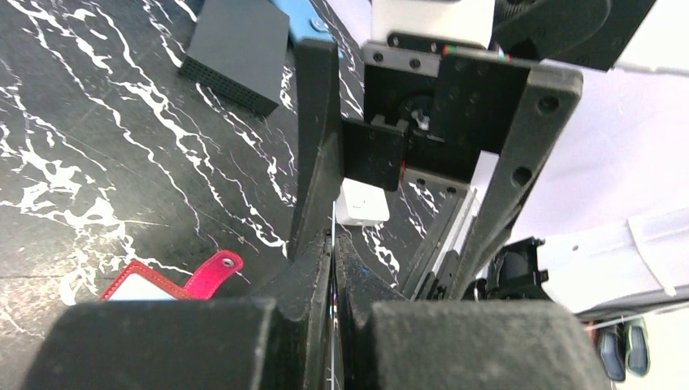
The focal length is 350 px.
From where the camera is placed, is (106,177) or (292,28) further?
(292,28)

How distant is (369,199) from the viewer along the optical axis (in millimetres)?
419

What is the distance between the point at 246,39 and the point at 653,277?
44.9 cm

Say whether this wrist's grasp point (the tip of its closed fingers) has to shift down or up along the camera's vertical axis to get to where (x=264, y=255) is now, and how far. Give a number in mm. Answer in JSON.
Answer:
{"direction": "down", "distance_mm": 34}

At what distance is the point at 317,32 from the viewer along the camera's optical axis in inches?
19.29

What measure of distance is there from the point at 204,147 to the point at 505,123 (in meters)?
0.257

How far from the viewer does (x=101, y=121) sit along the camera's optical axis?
0.270 m

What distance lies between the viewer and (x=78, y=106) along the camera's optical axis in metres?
0.264

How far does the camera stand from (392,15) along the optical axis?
0.173m

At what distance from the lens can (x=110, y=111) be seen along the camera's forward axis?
27.9 centimetres

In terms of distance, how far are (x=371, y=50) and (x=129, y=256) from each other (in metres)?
0.214

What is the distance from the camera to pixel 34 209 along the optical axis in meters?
0.222

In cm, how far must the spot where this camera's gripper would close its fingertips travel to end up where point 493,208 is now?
7.8

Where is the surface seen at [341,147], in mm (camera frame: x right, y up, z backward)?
(2, 30, -209)

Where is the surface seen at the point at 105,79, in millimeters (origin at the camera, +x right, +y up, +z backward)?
(-192, 98, -286)

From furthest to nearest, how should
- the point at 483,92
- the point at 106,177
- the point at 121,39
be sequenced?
the point at 121,39
the point at 106,177
the point at 483,92

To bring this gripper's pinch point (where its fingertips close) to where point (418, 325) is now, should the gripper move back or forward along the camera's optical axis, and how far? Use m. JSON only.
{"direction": "back", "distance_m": 0.117}

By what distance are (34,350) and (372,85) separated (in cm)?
24.3

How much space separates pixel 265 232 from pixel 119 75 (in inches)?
7.20

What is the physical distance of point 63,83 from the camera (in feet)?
0.864

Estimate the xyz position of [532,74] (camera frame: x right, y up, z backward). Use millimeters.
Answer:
(80, 51, -143)

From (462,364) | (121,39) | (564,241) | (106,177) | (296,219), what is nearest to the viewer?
(462,364)

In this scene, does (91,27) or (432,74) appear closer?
(432,74)

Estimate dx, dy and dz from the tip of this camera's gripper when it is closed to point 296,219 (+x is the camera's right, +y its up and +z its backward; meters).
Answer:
(-0.021, 0.006, -0.045)

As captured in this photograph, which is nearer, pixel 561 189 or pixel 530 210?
pixel 561 189

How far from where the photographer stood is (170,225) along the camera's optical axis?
10.81 inches

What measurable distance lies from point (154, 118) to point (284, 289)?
276 mm
